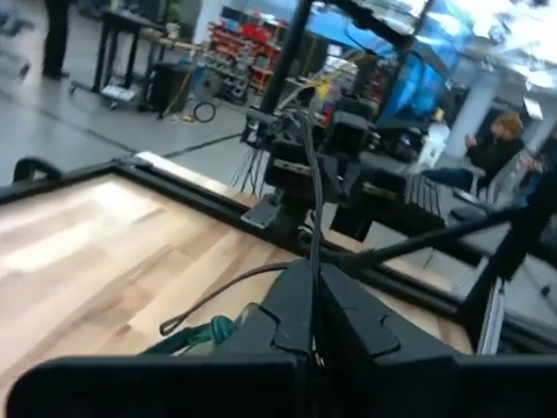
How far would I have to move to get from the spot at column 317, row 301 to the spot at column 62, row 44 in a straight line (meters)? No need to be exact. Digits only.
5.0
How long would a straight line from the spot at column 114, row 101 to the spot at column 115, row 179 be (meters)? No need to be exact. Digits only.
3.8
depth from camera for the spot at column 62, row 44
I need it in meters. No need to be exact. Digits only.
4.1
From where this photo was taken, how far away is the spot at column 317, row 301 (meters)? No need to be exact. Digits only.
0.1
